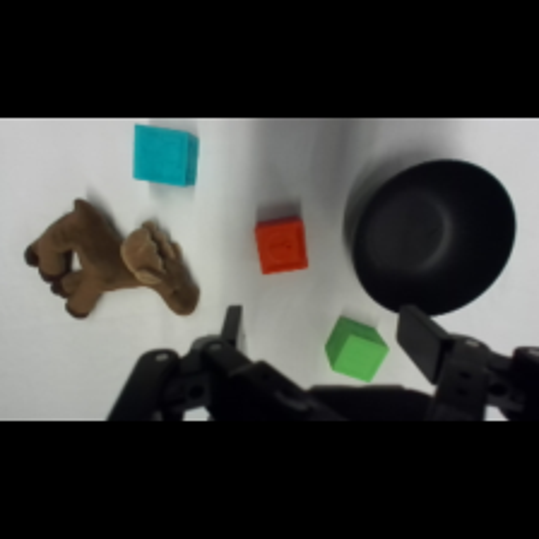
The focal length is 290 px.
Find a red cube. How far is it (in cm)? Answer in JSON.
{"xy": [280, 246], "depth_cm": 34.1}
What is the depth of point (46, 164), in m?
0.364
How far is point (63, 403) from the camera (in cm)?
47.7
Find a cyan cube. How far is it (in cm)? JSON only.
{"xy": [164, 155], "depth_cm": 31.8}
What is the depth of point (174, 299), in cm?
36.9
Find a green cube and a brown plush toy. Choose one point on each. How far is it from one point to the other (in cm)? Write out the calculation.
Green cube: at (357, 350), depth ~ 37.7 cm
Brown plush toy: at (114, 258), depth ~ 36.4 cm
Gap across the image ~ 32.9 cm
Depth gap = 37.7 - 36.4 = 1.3 cm
Total distance = sqrt(gap across the image**2 + depth gap**2) = sqrt(32.9**2 + 1.3**2) = 32.9 cm
